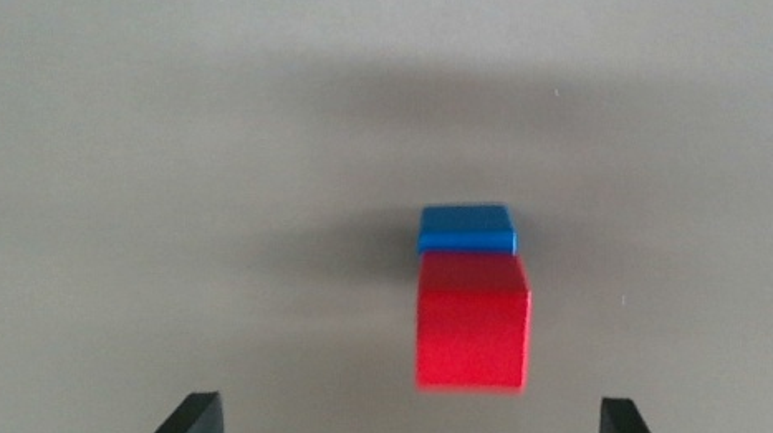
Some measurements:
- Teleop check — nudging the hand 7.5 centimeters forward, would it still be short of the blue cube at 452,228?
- Yes.
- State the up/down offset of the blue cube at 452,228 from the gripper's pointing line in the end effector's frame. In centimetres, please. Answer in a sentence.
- In the eye-in-hand camera, the up/down gap between the gripper's aim and the blue cube at 452,228 is 1.3 centimeters up.
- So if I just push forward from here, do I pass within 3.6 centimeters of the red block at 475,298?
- Yes.
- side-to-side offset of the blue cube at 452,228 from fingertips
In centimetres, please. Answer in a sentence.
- The lateral move that lines the hand up with the blue cube at 452,228 is 0.9 centimeters right.
